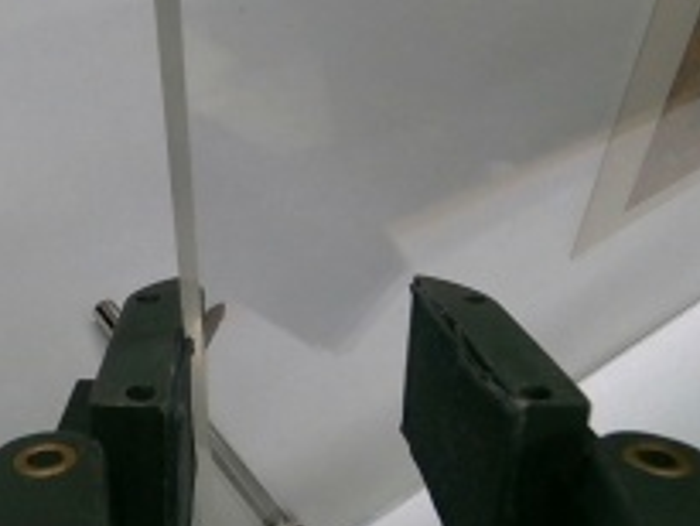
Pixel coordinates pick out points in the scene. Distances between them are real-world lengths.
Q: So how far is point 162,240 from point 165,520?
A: 0.112 m
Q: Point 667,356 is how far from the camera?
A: 0.201 m
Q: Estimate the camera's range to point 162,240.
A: 0.180 m
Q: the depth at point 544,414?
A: 0.077 m
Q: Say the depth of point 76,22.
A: 0.226 m
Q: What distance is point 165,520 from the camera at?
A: 0.077 m
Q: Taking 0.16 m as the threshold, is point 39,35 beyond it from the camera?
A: Yes
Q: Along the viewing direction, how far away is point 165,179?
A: 0.194 m
